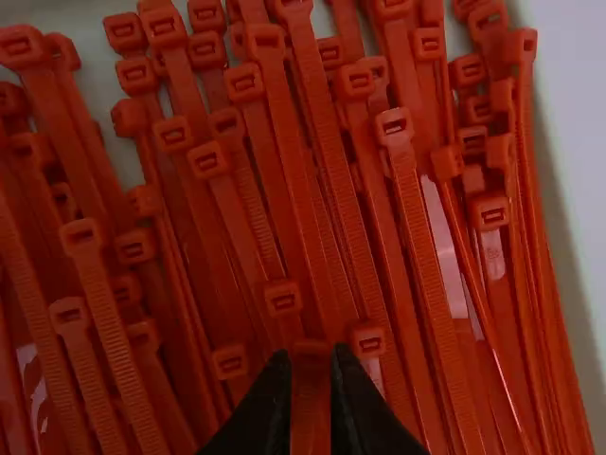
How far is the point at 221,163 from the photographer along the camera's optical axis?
0.092m

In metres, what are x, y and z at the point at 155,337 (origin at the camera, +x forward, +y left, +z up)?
(0.094, 0.040, -0.027)

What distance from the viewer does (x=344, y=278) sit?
100 millimetres

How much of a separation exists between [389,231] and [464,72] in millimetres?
52

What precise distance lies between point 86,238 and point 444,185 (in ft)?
0.304

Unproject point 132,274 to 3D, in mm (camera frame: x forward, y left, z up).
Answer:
(95, 46, -11)

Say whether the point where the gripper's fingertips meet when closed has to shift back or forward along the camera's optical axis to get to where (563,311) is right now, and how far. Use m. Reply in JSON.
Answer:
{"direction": "forward", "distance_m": 0.024}

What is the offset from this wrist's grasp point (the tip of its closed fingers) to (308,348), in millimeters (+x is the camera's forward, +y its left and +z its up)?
(3, 1, 4)

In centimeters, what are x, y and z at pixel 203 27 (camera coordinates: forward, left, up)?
(9.7, 2.8, 5.4)

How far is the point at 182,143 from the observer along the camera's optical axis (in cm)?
9.3

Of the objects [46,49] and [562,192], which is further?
[562,192]

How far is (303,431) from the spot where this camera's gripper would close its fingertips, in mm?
20

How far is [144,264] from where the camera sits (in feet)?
0.317

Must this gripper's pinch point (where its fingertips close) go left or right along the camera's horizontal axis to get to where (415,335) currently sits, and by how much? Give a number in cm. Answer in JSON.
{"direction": "right", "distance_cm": 2.8}

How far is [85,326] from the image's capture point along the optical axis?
9.0cm

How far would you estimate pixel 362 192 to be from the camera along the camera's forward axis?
3.96 inches

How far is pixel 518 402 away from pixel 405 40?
108 mm

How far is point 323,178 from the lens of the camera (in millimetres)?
99

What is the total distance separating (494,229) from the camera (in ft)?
0.324

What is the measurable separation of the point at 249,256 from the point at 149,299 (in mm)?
29

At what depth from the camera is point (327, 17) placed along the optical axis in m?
0.104

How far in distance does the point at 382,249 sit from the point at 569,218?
0.068 meters

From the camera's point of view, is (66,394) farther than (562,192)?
No

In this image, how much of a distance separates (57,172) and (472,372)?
0.125 m
